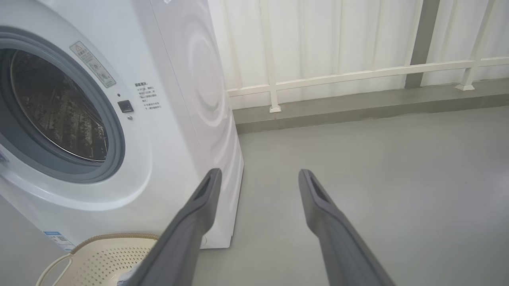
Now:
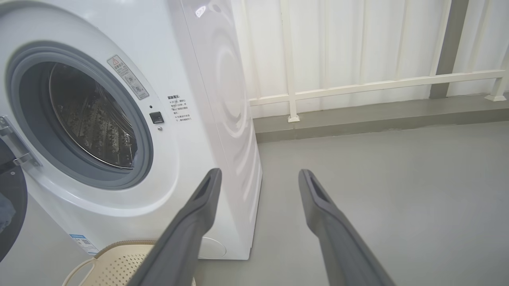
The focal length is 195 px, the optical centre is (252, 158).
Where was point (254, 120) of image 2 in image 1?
[234, 111]
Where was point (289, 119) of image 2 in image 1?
[271, 109]
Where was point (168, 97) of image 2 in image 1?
[136, 85]
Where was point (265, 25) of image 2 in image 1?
[244, 13]
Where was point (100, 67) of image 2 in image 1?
[62, 54]
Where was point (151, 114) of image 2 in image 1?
[119, 103]
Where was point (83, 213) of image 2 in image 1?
[56, 208]
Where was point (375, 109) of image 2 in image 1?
[353, 99]
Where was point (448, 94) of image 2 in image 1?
[422, 84]
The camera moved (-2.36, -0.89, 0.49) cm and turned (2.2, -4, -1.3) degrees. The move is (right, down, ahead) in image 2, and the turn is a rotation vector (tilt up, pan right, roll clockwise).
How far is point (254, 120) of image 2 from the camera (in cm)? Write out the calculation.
Same point in image 1: (234, 111)
Lens distortion: small
Corrected for the turn = (234, 111) rotated by (-2.2, 4, 1.3) degrees = (249, 119)
Disparity in x = 249 − 254 = -5 px, too small to triangulate
Depth ≈ 139.6 cm
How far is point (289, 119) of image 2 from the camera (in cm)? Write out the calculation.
Same point in image 1: (271, 109)
Lens distortion: small
Corrected for the turn = (271, 109) rotated by (-2.2, 4, 1.3) degrees = (286, 117)
Disparity in x = 286 − 289 = -3 px, too small to triangulate
Depth ≈ 127.3 cm
